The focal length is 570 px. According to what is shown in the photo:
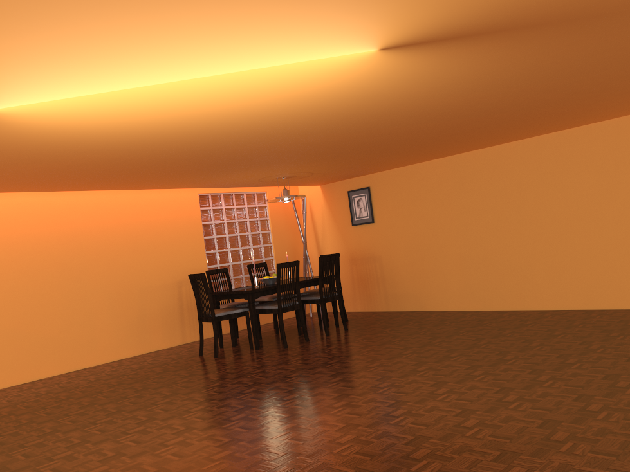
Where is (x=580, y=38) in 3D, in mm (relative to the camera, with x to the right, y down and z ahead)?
(1216, -903, 2621)

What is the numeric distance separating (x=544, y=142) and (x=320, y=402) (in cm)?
363

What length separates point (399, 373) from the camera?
152 inches

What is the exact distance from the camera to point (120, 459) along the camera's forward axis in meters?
2.81

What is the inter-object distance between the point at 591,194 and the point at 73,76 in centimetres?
466

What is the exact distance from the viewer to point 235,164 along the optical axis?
197 inches

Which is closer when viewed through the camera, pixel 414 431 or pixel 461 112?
pixel 414 431

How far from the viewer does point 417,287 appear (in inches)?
265

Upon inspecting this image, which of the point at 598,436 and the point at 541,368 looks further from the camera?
the point at 541,368

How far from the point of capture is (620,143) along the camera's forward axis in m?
5.10

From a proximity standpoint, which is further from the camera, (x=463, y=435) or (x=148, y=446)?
(x=148, y=446)

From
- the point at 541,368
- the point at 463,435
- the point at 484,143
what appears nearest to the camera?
the point at 463,435

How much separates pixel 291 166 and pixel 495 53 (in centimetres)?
304

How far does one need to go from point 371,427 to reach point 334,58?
1761 mm

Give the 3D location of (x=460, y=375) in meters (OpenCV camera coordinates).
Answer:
(0.91, 0.88, 3.59)

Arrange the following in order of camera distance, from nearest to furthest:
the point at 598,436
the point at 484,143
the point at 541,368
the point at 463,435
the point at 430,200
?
the point at 598,436 → the point at 463,435 → the point at 541,368 → the point at 484,143 → the point at 430,200

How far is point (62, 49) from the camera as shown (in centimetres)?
196

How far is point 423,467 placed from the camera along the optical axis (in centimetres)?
227

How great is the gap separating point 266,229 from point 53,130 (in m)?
4.59

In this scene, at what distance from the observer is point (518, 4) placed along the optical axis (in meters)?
2.10

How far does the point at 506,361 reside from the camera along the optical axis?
3.82 metres

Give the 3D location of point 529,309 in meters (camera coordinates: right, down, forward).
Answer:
(2.17, 0.75, 5.80)

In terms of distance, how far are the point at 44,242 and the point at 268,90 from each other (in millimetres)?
3670
